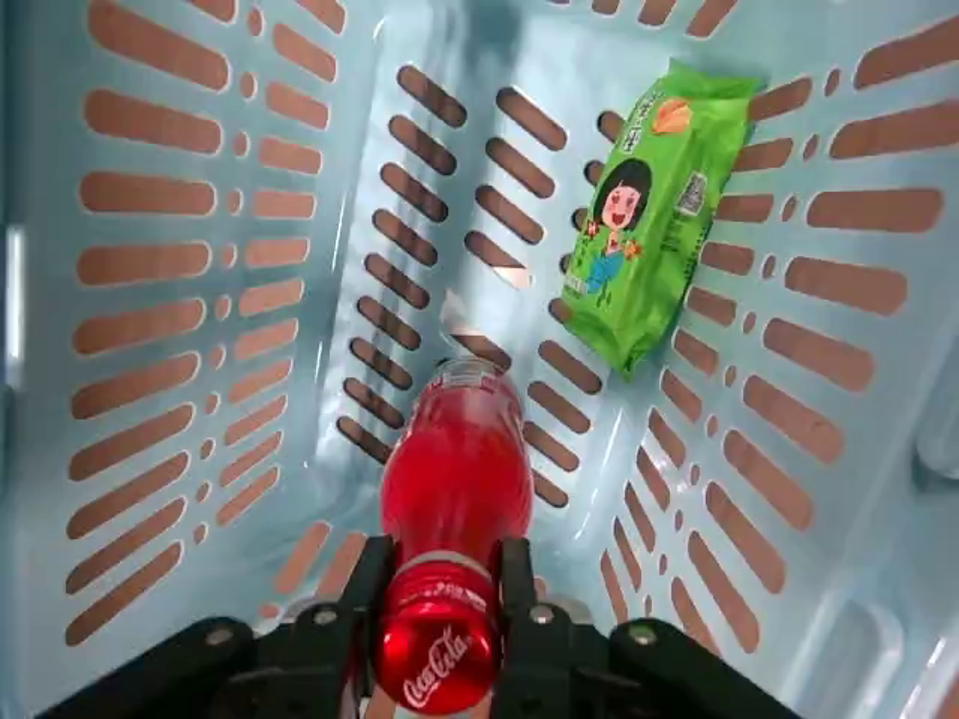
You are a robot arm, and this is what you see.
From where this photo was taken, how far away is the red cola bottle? roughly 15.9 centimeters
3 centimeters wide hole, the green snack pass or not no
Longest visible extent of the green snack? roughly 11.9 centimeters
